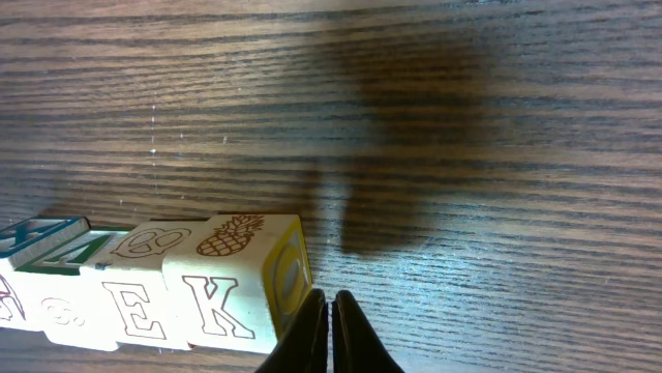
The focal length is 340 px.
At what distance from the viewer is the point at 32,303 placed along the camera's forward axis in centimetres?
10.8

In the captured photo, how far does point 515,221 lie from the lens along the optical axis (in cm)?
9.2

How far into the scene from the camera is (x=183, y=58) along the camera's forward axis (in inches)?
3.84

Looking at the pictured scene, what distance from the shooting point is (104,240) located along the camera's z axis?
0.398ft

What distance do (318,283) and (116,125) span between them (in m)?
0.087

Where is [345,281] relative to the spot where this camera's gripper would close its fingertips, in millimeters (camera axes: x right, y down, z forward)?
(6, -2, 19)

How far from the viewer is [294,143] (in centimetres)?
9.9

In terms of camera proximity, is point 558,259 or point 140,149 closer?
point 558,259

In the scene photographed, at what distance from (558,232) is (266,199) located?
0.085 meters

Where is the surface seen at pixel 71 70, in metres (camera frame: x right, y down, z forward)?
(-0.084, -0.037, 0.108)

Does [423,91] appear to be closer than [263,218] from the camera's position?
Yes

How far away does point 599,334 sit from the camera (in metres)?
0.098

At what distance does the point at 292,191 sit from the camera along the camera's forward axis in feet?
0.345

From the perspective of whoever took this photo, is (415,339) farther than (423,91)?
Yes

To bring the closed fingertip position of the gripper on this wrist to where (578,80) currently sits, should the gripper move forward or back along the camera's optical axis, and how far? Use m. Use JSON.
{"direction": "back", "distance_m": 0.019}

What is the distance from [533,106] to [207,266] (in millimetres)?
90

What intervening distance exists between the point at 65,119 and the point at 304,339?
114mm

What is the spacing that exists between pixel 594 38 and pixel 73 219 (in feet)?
0.572

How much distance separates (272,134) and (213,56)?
2.7 cm

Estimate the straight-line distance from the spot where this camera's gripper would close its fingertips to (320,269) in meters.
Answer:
0.020

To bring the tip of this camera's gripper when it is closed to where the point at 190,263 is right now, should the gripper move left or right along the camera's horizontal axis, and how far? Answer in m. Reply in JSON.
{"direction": "left", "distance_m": 0.036}

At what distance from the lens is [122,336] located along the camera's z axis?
10.4 centimetres

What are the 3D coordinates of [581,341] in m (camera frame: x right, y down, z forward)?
(0.077, 0.047, 0.100)

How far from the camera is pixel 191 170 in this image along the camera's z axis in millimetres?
111

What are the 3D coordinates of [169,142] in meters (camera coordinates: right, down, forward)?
(-0.052, -0.014, 0.110)
